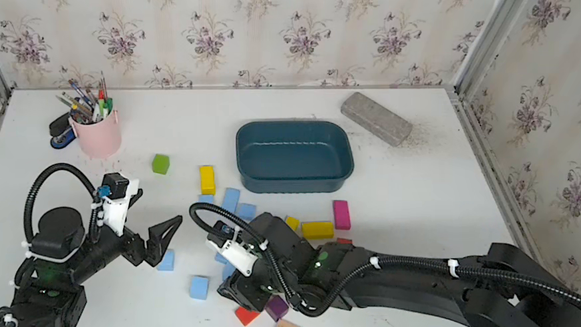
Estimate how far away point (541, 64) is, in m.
1.00
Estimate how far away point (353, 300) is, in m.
0.60
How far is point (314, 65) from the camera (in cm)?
122.6
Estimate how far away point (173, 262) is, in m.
0.93
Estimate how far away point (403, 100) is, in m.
1.23
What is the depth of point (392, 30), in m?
1.16
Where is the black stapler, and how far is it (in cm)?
(62, 131), 109.1 cm
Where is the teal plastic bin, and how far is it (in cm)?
(273, 156), 110.0 cm
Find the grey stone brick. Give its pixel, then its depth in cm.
(376, 117), 113.7 cm
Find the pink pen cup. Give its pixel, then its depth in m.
(101, 139), 1.033 m
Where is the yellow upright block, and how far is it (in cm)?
(206, 174), 105.0 cm
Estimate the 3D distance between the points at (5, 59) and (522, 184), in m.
1.22
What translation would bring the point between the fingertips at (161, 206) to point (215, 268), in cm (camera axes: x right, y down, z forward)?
9.1, 13.1, 10.4
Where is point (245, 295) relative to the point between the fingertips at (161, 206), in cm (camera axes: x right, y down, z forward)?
13.9, 13.1, -5.5
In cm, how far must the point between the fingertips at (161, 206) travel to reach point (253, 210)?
25.5
